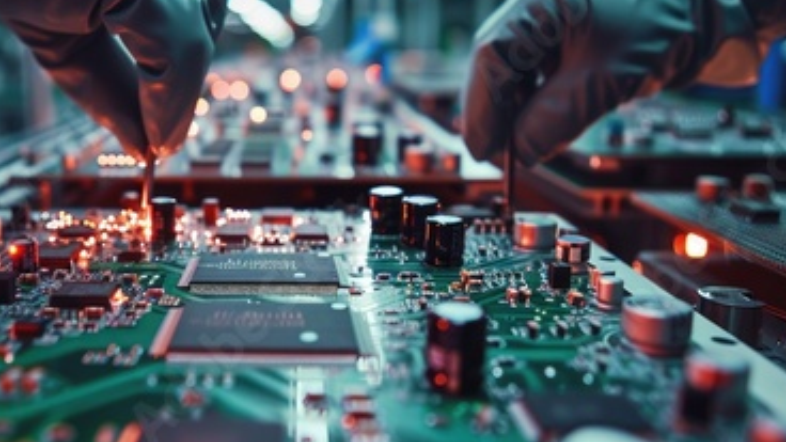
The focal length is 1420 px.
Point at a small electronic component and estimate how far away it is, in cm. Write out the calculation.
Position in the image: (259, 334)
Edges: (156, 334), (355, 334)
Span in the image = 355 - 156 = 199 px
True span ≈ 5.4 cm
Depth = focal length × true span / span in the image = 1420 × 5.4 / 199 = 38.5 cm
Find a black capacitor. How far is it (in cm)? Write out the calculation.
Position in the image: (456, 349)
Edges: (456, 302), (456, 396)
Span in the image = 396 - 302 = 94 px
True span ≈ 2.3 cm
Depth = focal length × true span / span in the image = 1420 × 2.3 / 94 = 34.7 cm
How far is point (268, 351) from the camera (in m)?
0.37
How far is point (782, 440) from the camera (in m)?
0.30
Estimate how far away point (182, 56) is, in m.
0.47
